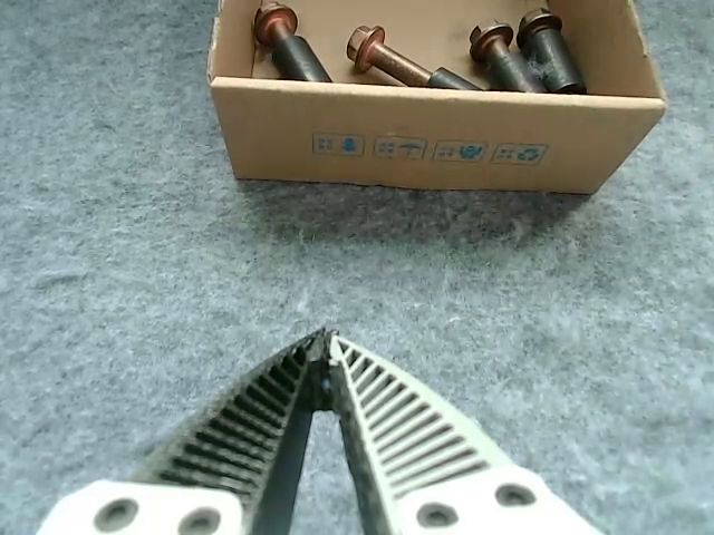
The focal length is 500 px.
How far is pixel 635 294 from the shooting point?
0.627 ft

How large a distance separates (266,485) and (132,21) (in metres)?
0.241

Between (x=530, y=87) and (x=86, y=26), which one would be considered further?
(x=86, y=26)

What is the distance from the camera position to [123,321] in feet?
0.579

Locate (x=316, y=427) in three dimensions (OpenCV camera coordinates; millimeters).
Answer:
(-13, 52, 164)

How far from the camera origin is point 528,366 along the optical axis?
0.177m

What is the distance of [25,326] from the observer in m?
0.174

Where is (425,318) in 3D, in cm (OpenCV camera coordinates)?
(2.5, 1.8, 18.3)

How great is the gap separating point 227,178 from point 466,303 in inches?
4.23

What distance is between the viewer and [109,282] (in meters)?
0.183

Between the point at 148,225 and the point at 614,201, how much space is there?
0.616ft

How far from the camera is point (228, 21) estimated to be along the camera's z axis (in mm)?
182

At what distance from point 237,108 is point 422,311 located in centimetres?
9.5

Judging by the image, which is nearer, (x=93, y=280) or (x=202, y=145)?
(x=93, y=280)

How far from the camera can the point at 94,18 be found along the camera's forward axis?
0.242m

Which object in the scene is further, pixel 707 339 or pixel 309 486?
pixel 707 339

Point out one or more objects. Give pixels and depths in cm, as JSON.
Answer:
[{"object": "box", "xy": [435, 148], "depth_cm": 18.5}]

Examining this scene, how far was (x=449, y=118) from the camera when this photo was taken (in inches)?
6.69
